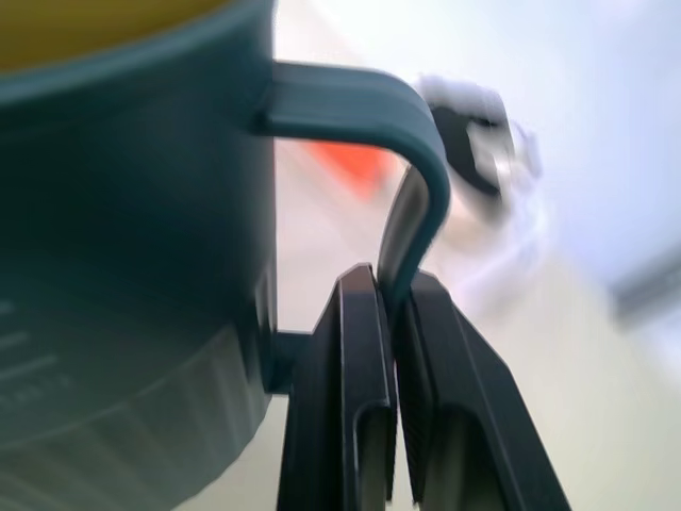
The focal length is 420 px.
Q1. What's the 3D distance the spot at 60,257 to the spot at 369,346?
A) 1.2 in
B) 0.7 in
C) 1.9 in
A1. C

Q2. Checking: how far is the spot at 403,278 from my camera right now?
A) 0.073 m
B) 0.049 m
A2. A

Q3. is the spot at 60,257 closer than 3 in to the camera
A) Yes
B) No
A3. A

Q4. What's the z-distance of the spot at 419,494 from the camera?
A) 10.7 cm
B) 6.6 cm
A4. B

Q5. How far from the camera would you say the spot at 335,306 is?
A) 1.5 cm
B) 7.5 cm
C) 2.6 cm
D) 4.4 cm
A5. B

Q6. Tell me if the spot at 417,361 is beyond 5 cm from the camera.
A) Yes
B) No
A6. A

